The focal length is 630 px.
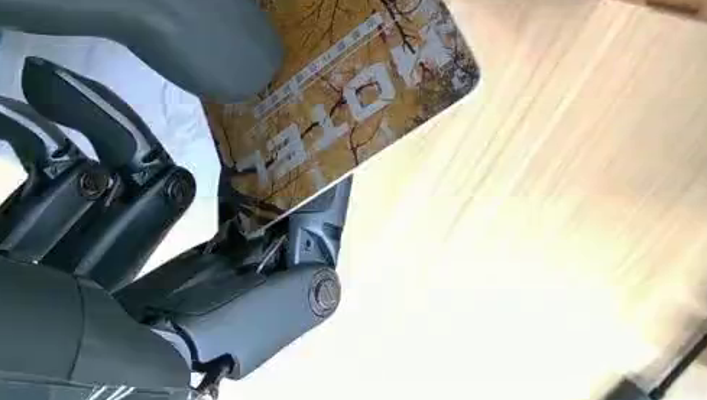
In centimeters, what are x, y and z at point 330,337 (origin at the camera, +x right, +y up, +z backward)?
(-1.2, -6.7, -31.3)

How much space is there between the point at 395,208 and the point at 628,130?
0.134 meters

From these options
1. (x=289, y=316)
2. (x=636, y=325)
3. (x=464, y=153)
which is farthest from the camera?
(x=636, y=325)

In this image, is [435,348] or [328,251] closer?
[328,251]

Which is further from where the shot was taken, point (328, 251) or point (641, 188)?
point (641, 188)

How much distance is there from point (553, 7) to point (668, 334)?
258 millimetres

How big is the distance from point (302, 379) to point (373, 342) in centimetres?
4.0

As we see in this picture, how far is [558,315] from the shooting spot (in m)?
0.382

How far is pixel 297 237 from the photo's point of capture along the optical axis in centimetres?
13.5

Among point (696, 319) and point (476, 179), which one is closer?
point (476, 179)

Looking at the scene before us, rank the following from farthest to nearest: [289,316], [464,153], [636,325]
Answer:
[636,325] > [464,153] > [289,316]

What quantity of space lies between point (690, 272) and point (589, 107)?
161 millimetres

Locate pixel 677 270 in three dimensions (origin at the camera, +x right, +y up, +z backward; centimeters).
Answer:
(19.5, -4.2, -40.9)

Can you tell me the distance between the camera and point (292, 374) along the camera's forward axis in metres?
0.313

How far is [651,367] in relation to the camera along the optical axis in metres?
0.446

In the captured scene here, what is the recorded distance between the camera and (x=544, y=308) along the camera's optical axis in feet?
1.223

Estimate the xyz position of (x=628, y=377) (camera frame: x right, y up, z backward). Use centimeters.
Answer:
(17.7, -11.5, -44.1)

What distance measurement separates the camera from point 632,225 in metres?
0.373

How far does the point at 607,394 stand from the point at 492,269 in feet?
0.539

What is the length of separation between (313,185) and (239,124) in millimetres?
22

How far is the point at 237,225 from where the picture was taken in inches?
5.36

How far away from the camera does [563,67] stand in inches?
11.86

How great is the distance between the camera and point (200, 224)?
0.247 meters
